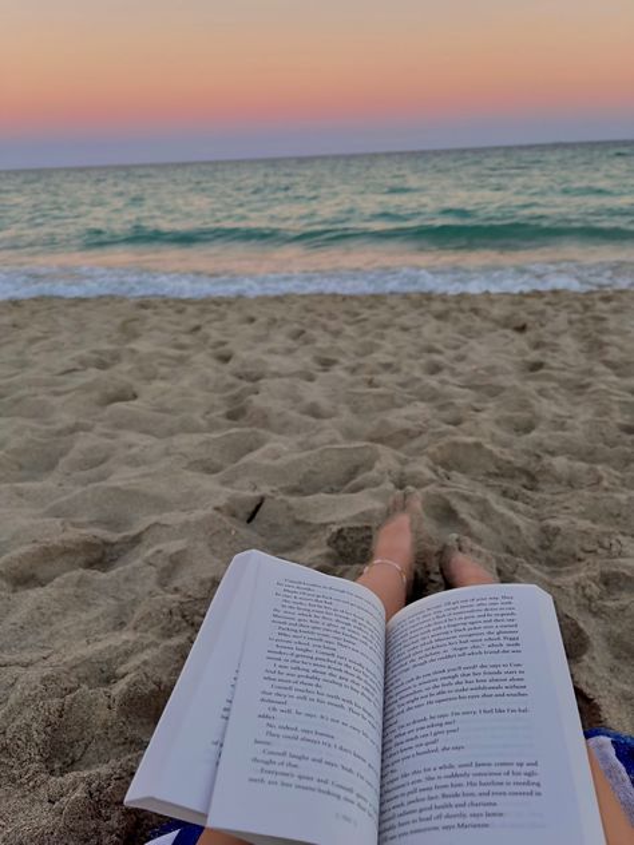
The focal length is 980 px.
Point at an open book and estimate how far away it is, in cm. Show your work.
Position in the image: (371, 719)
Endpoints: (166, 707), (579, 732)
Size in pixels = sqrt((579 - 166)**2 + (732 - 707)**2) = 414 px
True size ~ 22.5 cm
Distance from the camera = focal length * true size / size in pixels = 980 * 22.5 / 414 = 53.3 cm
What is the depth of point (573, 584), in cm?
76.5
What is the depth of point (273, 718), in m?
0.53
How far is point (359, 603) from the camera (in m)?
0.63
